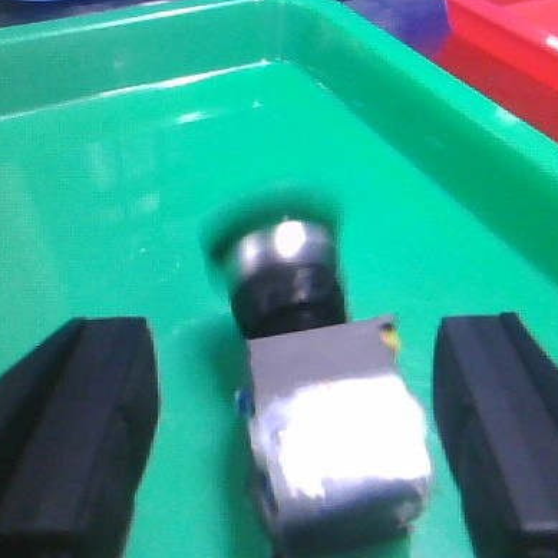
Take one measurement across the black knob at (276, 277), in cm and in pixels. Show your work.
Physical size ≈ 3.0 cm
Opposite edges: (228, 285), (337, 267)
Size in pixels = √((337 − 228)² + (285 − 267)²) = 110 px
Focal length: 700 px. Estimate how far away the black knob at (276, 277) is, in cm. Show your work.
Depth = focal length × physical size / size in pixels = 700 × 3.0 / 110 = 19.1 cm
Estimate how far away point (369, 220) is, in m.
0.25
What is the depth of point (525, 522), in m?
0.07
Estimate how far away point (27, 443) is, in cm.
8.4
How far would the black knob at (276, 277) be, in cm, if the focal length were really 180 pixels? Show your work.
Depth = focal length × physical size / size in pixels = 180 × 3.0 / 110 = 4.9 cm
